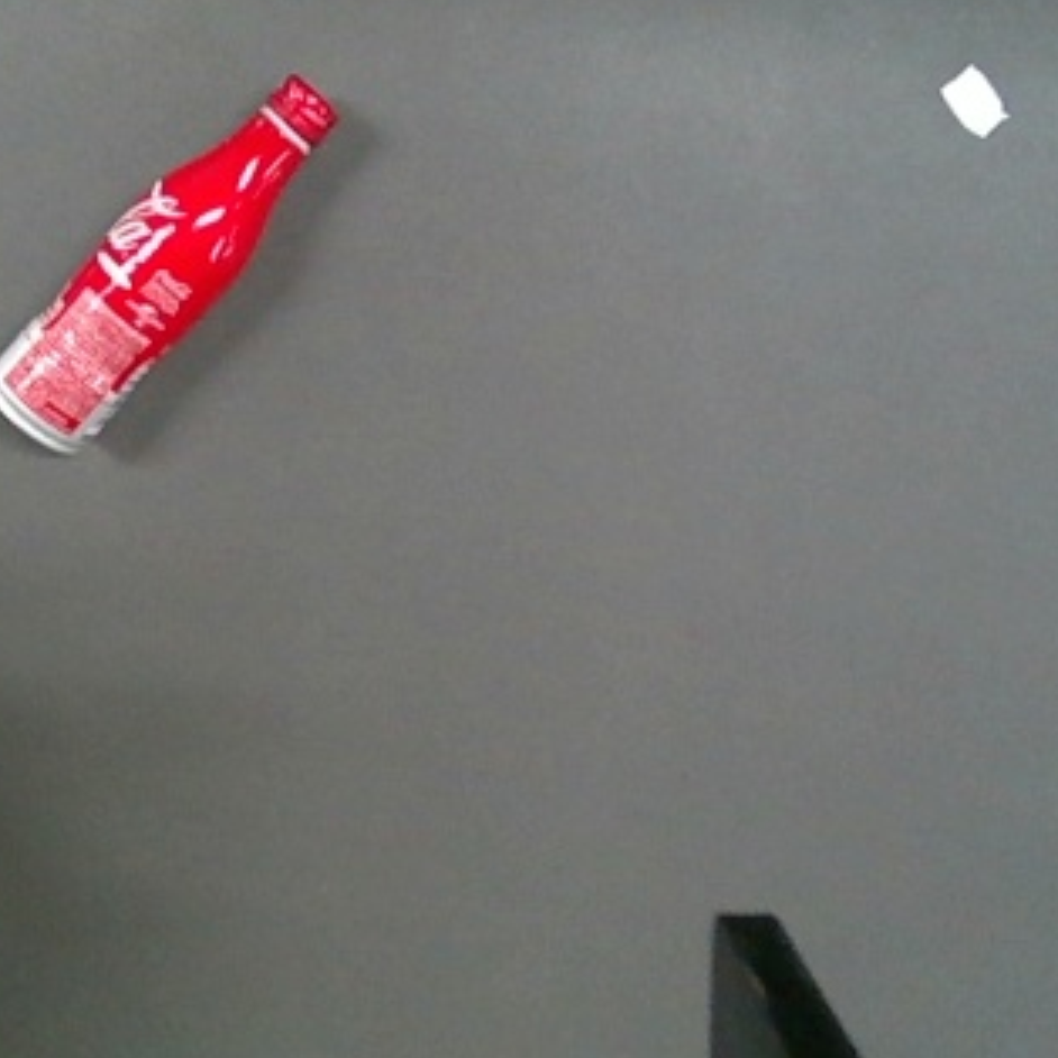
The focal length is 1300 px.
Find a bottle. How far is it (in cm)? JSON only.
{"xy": [183, 240], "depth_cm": 53.5}
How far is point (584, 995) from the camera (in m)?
0.654
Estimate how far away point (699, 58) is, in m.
0.567
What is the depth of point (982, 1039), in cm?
66.0
